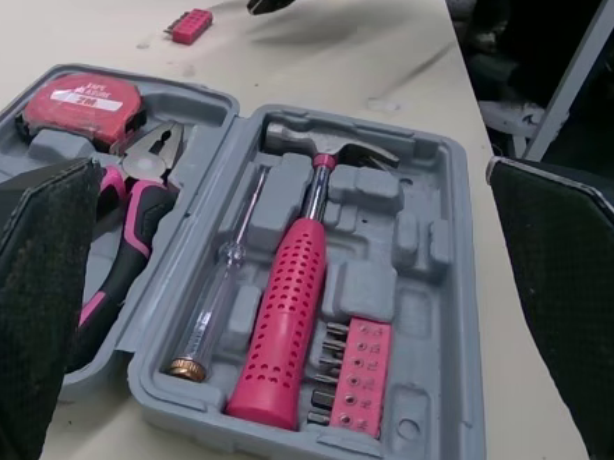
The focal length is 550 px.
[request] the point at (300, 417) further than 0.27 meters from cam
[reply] No.
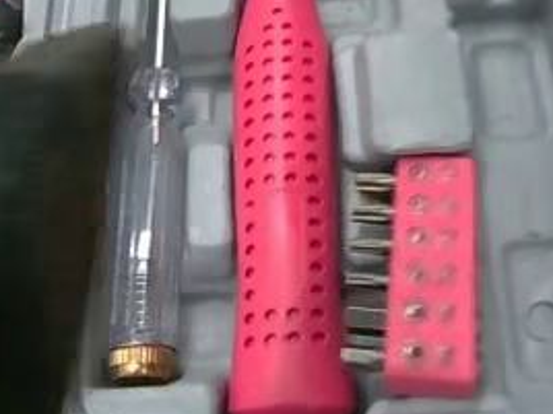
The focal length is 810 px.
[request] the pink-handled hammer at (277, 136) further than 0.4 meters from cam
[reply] No.
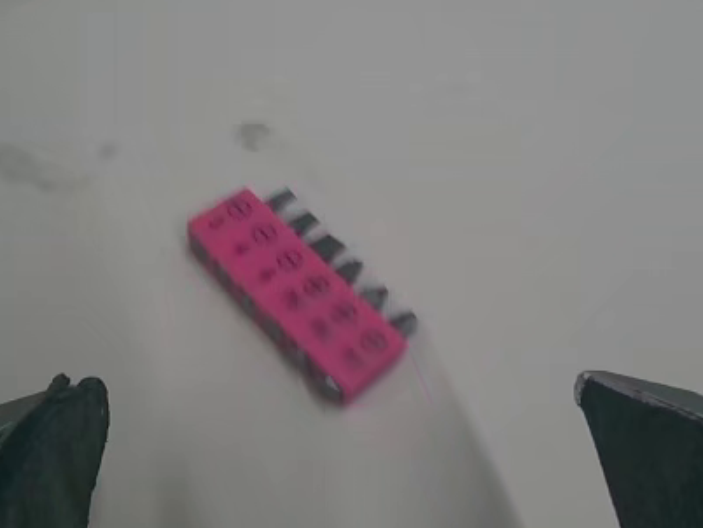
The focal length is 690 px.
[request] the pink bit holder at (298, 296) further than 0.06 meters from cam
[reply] Yes.
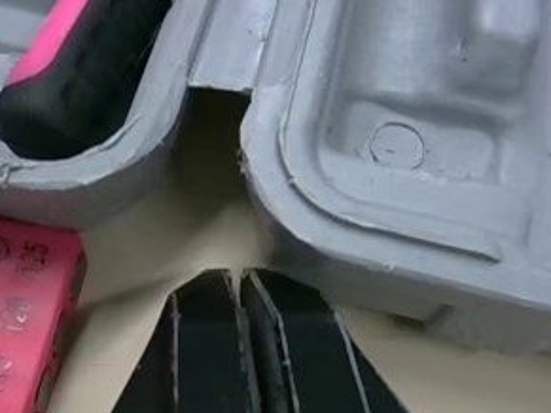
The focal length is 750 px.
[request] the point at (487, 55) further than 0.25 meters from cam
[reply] No.
